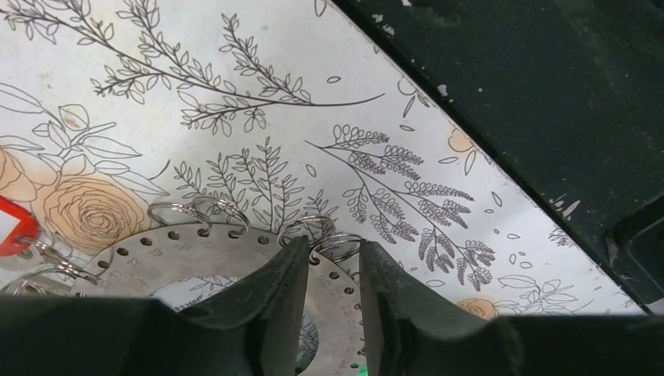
Q: Estimate how far from the lens the surface at 255,26 is.
A: 0.111 metres
B: 0.061 metres
C: 0.034 metres
A: A: 0.111 metres
Q: The surface at 119,237 to the surface at 17,13, how far?
A: 0.080 metres
B: 0.057 metres
A: A: 0.080 metres
Q: Would you say the surface at 367,111 lies more than 0.3 metres from where the camera is?
A: No
B: Yes
A: A: No
